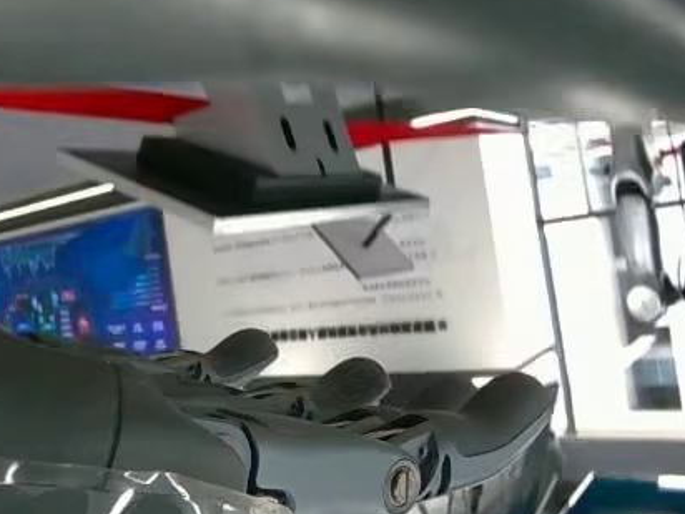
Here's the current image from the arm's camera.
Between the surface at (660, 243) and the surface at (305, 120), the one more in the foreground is the surface at (305, 120).
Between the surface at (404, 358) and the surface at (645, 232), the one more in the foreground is the surface at (645, 232).
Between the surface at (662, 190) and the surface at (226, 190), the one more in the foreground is the surface at (226, 190).
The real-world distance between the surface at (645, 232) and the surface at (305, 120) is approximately 4 ft.
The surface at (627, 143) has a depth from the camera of 6 ft.
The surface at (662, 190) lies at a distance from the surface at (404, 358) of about 8 ft.
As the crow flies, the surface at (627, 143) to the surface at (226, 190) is 4 ft.
